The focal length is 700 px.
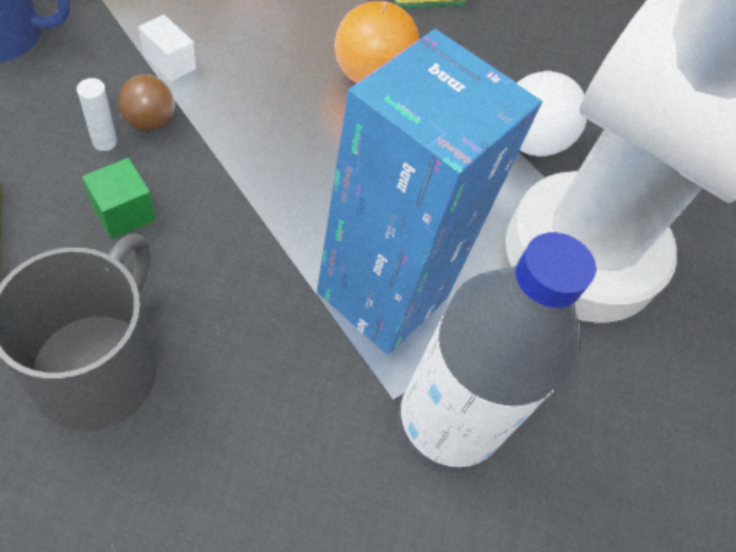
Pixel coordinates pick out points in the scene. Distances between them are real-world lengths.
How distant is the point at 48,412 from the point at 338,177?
0.228 m

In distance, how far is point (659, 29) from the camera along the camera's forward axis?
0.376 m

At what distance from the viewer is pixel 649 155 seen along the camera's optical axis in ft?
1.378

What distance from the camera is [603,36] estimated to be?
706 millimetres

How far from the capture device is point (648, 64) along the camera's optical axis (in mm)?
380

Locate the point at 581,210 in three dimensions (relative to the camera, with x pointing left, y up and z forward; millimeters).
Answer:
(-141, 44, 485)

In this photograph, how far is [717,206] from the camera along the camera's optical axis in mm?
610

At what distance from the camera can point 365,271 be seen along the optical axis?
1.444ft

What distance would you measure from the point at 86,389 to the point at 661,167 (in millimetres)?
352

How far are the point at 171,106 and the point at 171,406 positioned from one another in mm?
245

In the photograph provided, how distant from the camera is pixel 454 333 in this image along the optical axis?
34.5 centimetres

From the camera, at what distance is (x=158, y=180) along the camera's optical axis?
0.546m

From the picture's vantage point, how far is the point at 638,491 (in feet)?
1.553

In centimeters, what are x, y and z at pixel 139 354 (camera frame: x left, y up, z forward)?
(13.6, -4.7, 41.0)

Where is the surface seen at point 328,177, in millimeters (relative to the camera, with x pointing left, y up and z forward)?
(33, 80, 567)
